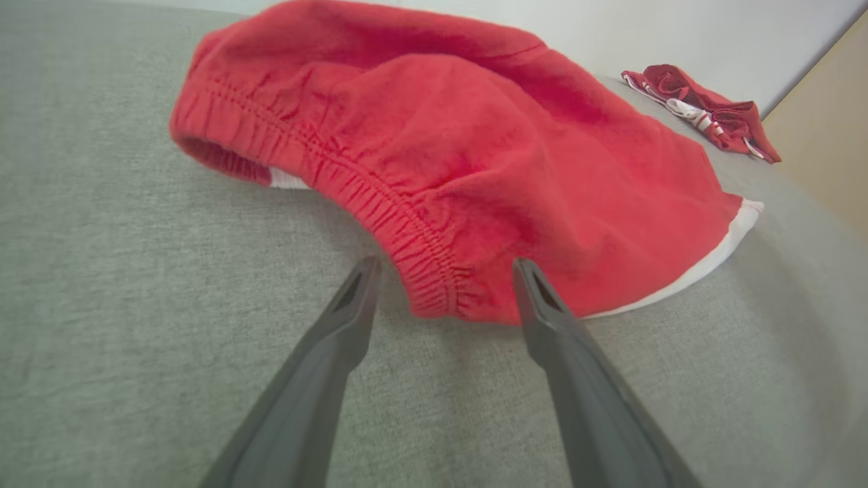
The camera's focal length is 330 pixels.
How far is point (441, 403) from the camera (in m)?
0.113
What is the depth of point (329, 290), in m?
0.124
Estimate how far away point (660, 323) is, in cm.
16.6
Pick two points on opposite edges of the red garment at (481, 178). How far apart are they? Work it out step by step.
Actual span ≈ 22.2 cm
Opposite edges: (242, 21), (654, 292)
Apparent span = √((654 − 242)² + (292 − 21)²) = 493 px
